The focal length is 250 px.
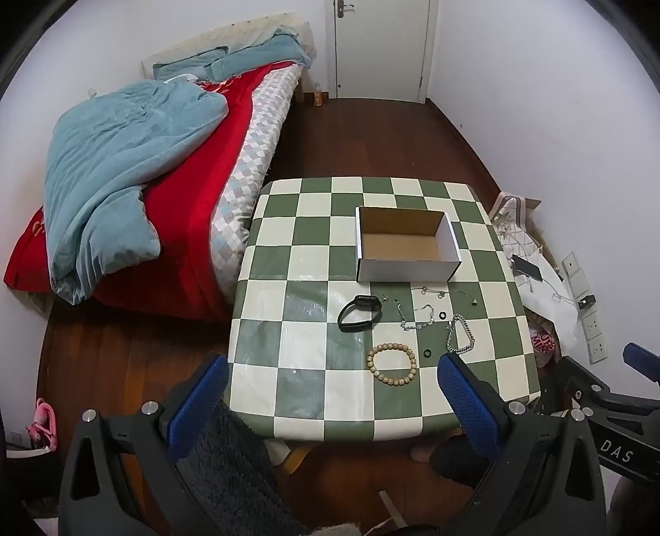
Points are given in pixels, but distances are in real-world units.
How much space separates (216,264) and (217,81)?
5.319 feet

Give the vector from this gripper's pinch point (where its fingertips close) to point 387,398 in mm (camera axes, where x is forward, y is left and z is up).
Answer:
(222, -86, -148)

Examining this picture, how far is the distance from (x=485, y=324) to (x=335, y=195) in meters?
0.432

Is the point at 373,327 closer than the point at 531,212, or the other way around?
the point at 373,327

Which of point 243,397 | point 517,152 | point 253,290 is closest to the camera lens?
point 243,397

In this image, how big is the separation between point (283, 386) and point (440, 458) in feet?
1.534

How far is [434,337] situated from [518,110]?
129.0 centimetres

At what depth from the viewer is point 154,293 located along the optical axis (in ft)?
1.968

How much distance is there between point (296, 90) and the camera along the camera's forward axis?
1825 millimetres

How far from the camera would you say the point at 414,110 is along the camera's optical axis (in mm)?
1848

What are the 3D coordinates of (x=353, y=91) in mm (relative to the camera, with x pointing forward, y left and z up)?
(1884, -200, 1759)

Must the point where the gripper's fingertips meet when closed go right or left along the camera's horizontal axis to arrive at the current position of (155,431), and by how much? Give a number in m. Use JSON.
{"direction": "left", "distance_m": 0.054}

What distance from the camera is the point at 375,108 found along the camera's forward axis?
1.820m

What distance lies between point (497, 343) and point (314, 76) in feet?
7.885

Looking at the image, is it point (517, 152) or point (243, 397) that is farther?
point (517, 152)

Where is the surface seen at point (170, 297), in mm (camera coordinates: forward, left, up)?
(602, 451, -48)

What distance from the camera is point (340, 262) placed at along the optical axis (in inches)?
18.90

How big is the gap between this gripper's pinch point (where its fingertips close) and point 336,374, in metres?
0.269

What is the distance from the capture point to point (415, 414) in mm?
337

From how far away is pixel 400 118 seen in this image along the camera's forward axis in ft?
5.664

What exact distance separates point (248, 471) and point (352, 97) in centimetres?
262.6

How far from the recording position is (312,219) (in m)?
0.538

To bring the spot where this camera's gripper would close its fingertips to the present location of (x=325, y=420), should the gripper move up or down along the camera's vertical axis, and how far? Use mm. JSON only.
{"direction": "down", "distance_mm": 176}

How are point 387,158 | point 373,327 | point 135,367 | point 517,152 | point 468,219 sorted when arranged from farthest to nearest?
point 387,158 > point 517,152 > point 135,367 > point 468,219 > point 373,327

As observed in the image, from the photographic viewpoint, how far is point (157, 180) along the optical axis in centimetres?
55.6

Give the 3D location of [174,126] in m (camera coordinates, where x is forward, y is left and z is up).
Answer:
(0.594, 0.515, 0.502)

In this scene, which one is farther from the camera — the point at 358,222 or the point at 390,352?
the point at 358,222
